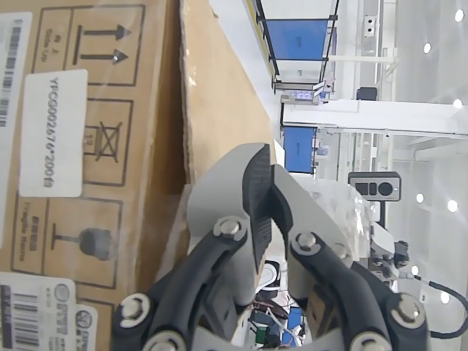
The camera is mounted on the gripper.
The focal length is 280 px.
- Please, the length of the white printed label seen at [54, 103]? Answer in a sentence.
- Judging from the image, the white printed label seen at [54, 103] is about 51mm long.
